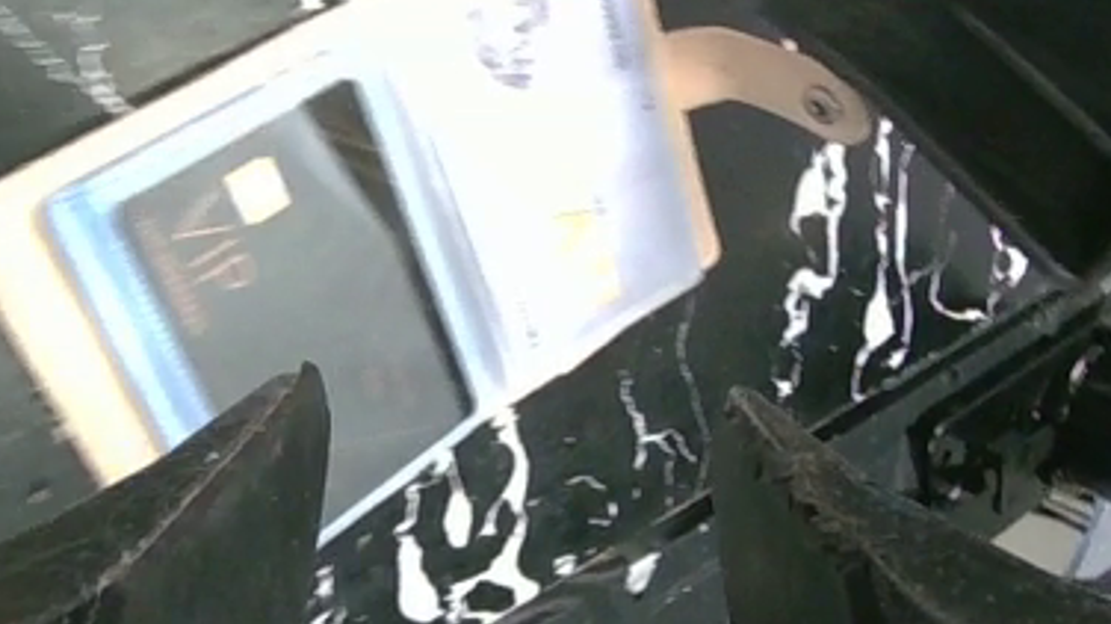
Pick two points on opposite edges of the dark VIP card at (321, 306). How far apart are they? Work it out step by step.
Actual span ≈ 5.2 cm
Endpoints: (193, 375), (417, 255)
Span in pixels = √((417 − 193)² + (375 − 255)²) = 254 px
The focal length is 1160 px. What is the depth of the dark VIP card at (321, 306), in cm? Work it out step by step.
Depth = focal length × actual span ÷ span in pixels = 1160 × 5.2 ÷ 254 = 23.7 cm
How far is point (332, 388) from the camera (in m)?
0.24
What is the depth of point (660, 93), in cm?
27.3
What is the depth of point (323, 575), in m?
0.26
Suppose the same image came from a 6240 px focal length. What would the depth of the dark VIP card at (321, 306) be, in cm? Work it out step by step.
Depth = focal length × actual span ÷ span in pixels = 6240 × 5.2 ÷ 254 = 127.7 cm
